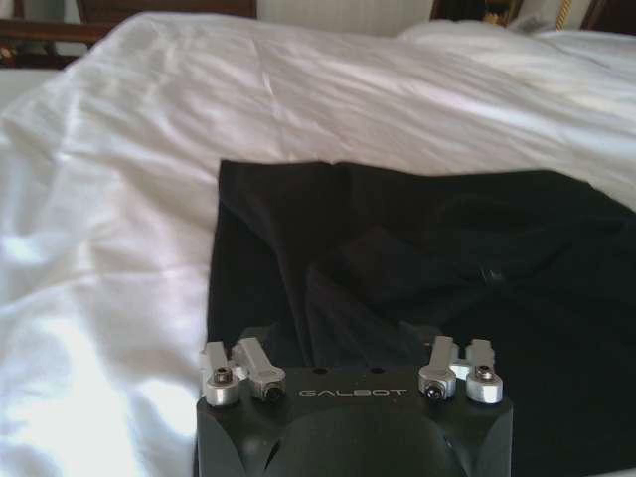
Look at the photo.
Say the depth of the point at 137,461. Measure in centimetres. 20 centimetres
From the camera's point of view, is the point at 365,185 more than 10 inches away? Yes
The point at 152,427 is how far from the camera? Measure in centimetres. 21 centimetres
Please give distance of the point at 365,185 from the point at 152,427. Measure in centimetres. 29 centimetres
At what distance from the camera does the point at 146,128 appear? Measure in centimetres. 53 centimetres
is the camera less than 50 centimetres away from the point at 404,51 No
